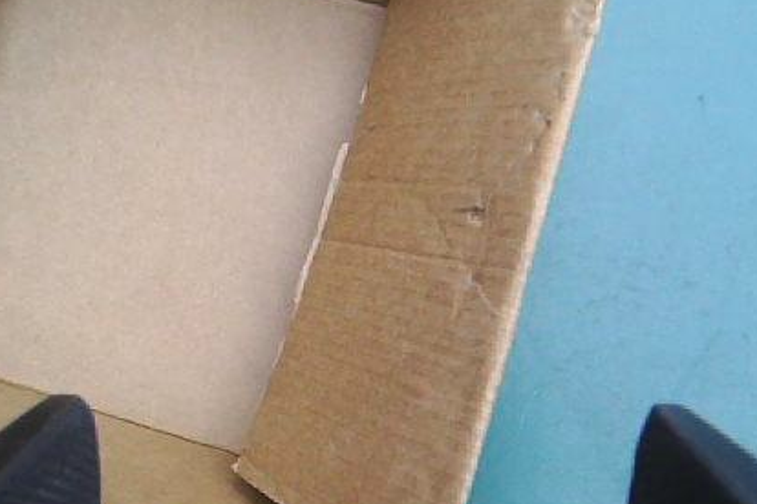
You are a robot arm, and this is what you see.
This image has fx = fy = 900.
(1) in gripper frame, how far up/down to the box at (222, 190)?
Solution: down 36 millimetres
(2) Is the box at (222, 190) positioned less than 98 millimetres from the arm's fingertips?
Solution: no
